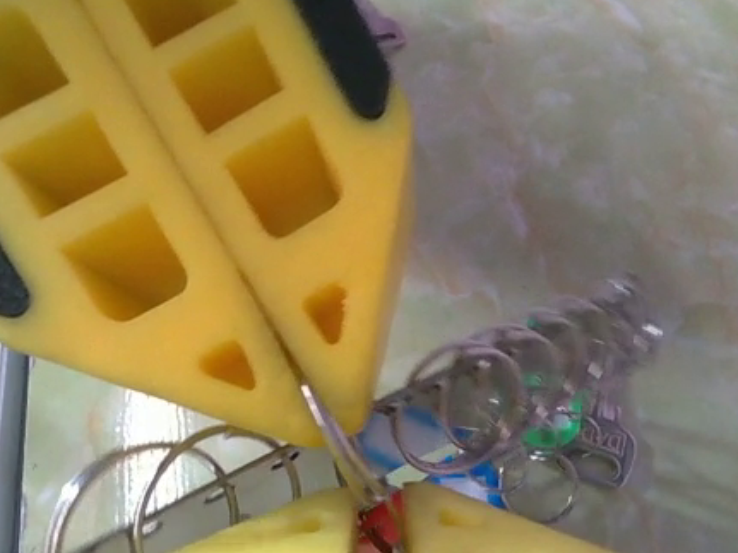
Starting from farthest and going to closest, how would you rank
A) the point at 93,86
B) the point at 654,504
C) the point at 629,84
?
the point at 629,84
the point at 654,504
the point at 93,86

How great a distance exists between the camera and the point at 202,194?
2.73 inches

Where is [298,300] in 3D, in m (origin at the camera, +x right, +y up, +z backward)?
(-0.007, -0.003, -0.071)

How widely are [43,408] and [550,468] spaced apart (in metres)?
0.18

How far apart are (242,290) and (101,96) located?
0.03 m

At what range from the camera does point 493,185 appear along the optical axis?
0.26 m

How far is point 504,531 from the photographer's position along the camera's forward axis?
7.6 cm

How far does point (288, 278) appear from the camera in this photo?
7.1 centimetres

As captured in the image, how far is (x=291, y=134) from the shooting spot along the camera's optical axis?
71 mm

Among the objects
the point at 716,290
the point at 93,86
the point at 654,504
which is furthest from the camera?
the point at 716,290

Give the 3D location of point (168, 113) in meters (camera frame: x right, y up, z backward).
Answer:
(-0.021, 0.017, -0.069)

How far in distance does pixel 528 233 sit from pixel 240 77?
0.20 metres

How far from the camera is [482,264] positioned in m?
0.25

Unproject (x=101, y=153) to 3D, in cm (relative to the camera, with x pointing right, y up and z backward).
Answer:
(-2.9, 1.3, -7.2)

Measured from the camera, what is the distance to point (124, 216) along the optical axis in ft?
0.23

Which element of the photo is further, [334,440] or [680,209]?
[680,209]

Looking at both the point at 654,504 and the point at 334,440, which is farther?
the point at 654,504

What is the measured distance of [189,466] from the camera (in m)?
0.23

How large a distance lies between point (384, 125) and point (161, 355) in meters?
0.03

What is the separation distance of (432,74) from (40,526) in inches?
9.13

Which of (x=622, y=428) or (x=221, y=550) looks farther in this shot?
(x=622, y=428)

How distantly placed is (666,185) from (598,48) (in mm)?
76

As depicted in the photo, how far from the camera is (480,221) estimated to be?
257mm
